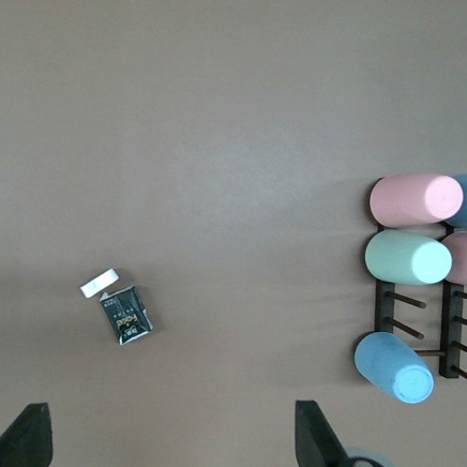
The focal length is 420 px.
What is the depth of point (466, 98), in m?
0.608
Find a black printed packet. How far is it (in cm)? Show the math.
Location: (123, 305)
Opposite edges: (116, 291), (138, 339)
Size in pixels = sqrt((138 - 116)**2 + (339 - 291)**2) = 53 px
Real size ~ 7.7 cm
Depth = focal length * real size / size in pixels = 420 * 7.7 / 53 = 61.0 cm
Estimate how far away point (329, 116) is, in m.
0.608
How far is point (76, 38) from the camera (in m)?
0.592
